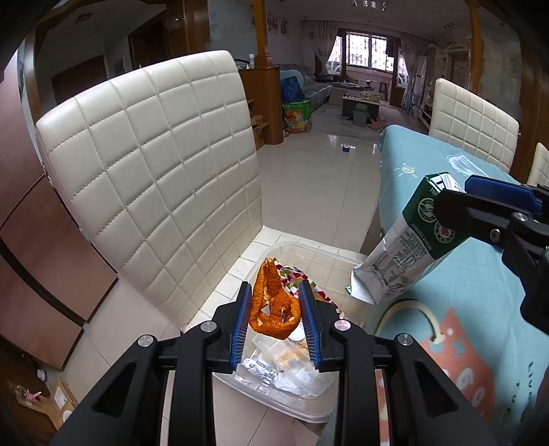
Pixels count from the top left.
Q: Tell me if the orange peel at (273, 302) is nearer to the camera than 50 mm. Reply YES or NO.
A: NO
Q: Between the spot at (249, 64) and the spot at (103, 202), which is at greater depth? Tell me briefly.
A: The spot at (249, 64) is the more distant one.
Q: Does the spot at (385, 250) sit beyond the 80 mm mark from the camera? Reply YES or NO.
A: YES
Q: What's the depth of the spot at (363, 219) in this frame? Tell me briefly.
A: It's about 1302 mm away.
Q: Which one's nearer, the spot at (233, 350) or the spot at (373, 130)? Tell me briefly.
A: Looks like the spot at (233, 350).
Q: Estimate the camera's range to the spot at (264, 130). Tell me briefly.
A: That's 2057 mm.
Q: distance the orange peel at (273, 302) and the spot at (103, 202)
Tell me briefly.
A: The distance is about 249 mm.
